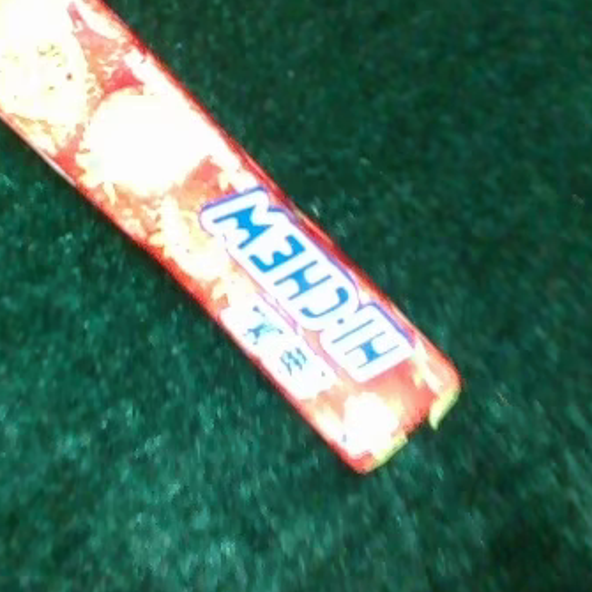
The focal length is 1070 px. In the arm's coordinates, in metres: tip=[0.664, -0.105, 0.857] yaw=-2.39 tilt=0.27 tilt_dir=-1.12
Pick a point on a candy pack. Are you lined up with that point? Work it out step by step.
Candy pack: at (195, 200)
Going straight down, the gripper lands at: (205, 295)
Offset right in the image ≈ -0.001 m
Offset up in the image ≈ 0.019 m
Image right, in the arm's axes = (cos(yaw), sin(yaw)) = (cos(-2.39), sin(-2.39)) = (-0.731, -0.683)
Image up, in the arm's axes = (-sin(yaw), cos(yaw)) = (0.683, -0.731)
Move = offset right × image right + offset up × image up = -0.001 × (-0.731, -0.683) + 0.019 × (0.683, -0.731) = (0.014, -0.013) m
Goal = tip + move = (0.664, -0.105) + (0.014, -0.013) = (0.678, -0.118) m
Length of the move = √(0.014² + (-0.013)²) = 0.019 m
Lined up (within 0.02 m)? 0.019 < 0.02, so yes
